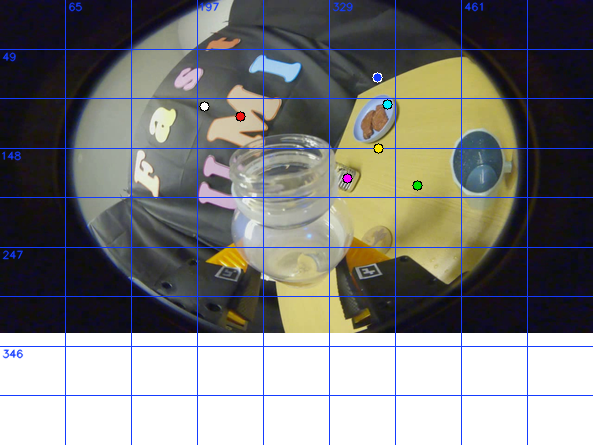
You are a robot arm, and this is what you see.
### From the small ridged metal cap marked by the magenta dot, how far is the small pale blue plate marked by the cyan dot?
Approx. 319 millimetres.

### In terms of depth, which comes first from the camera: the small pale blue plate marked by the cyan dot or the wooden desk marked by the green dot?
The wooden desk.

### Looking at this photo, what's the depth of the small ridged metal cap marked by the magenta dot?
Approx. 401 millimetres.

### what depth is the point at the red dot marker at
Approx. 663 millimetres.

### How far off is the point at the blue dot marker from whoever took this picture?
Approx. 710 millimetres.

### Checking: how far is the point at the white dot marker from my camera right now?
Approx. 623 millimetres.

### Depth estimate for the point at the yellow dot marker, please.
Approx. 380 millimetres.

